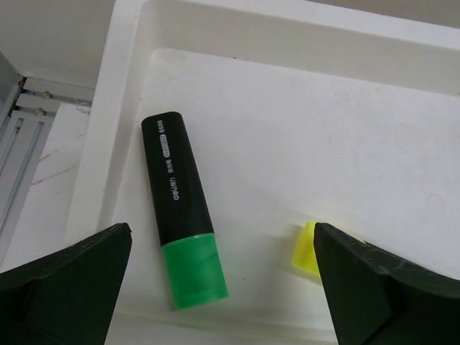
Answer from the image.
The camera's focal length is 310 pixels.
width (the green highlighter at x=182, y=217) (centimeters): 2.6
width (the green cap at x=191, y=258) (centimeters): 2.5
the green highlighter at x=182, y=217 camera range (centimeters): 15.1
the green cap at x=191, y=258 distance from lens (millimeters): 146
